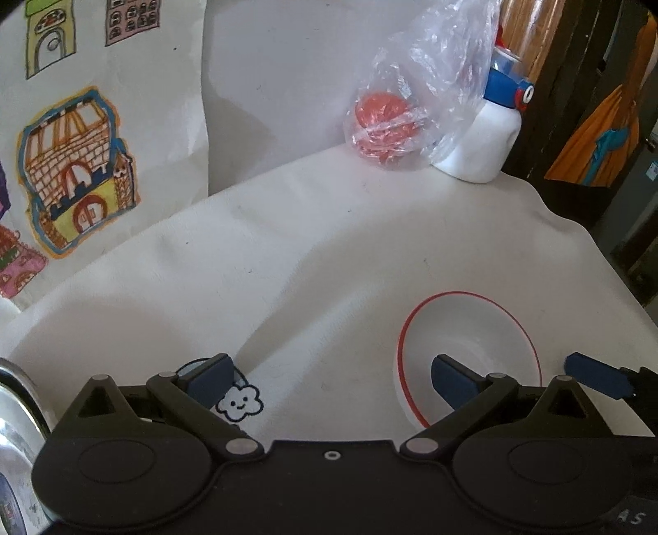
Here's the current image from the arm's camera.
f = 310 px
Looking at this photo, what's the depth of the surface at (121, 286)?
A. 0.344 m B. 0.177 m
B.
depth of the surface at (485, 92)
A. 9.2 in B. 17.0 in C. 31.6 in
A.
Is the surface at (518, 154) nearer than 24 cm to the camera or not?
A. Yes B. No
B.
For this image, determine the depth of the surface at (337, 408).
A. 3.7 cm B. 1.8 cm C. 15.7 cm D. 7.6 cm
C.
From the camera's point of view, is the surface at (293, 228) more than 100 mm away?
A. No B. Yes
B.
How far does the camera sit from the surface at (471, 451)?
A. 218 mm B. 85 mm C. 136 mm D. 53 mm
D.
